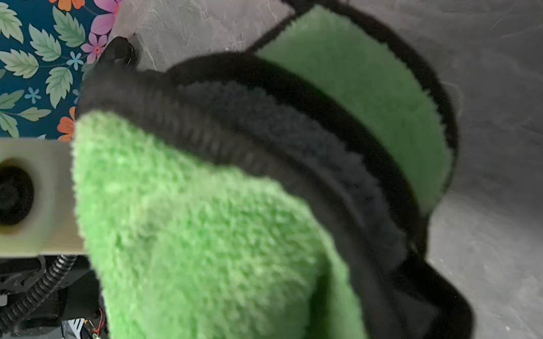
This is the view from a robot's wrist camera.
Query: Is pixel (33,181) less than 8.1 inches from the camera? Answer yes or no.
Result: yes
Query: Range to pixel (237,32), in inches? Round it.
Result: 17 inches
Query: Determine whether pixel (516,32) or pixel (21,162) is closer to the camera.
Result: pixel (21,162)
Query: is pixel (123,200) further away than 1 inch from cam
Answer yes or no.
Result: yes
Query: How far does the camera sit from pixel (207,134), in inches? Round it.
Result: 2 inches
Query: Can you estimate how far pixel (207,134) is from pixel (21,162), in inches? Round it.
Result: 3 inches
Query: Based on this photo, what's the distance between pixel (516,32) and pixel (33,181), in inches? Round it.
Result: 13 inches
